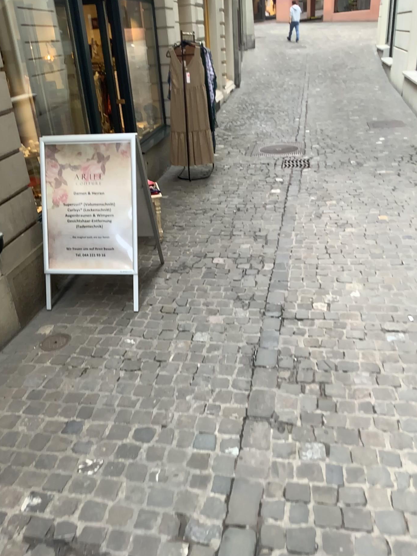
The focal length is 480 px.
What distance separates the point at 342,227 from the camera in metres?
4.35

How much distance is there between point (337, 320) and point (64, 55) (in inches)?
132

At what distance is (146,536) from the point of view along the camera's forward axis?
5.67ft

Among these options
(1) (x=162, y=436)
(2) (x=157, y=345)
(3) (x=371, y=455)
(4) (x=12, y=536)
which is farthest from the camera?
(2) (x=157, y=345)

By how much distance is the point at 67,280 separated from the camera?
11.4 ft

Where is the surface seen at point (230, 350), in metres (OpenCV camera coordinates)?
(0.13, 0.41, 2.76)

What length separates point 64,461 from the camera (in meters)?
2.04

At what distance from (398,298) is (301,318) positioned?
2.29 ft

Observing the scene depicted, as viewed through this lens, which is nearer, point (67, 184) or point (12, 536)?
point (12, 536)

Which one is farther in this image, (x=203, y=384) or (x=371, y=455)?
(x=203, y=384)

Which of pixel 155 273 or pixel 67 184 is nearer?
pixel 67 184

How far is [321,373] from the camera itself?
2.51 metres

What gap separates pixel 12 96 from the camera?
291 cm

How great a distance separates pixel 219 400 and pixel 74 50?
11.7 ft

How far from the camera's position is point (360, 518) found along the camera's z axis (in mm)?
1729

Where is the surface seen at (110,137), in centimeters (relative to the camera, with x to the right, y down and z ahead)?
(-65, -94, 320)

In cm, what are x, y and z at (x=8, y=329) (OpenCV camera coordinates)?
(-123, 32, 296)

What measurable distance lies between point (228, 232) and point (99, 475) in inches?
111

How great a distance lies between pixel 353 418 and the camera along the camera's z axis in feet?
7.20

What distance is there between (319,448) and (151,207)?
7.85 feet

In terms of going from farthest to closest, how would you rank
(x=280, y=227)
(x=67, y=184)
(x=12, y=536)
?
(x=280, y=227)
(x=67, y=184)
(x=12, y=536)

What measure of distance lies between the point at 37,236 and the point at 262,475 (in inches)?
85.1

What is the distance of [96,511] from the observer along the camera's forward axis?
1817 mm
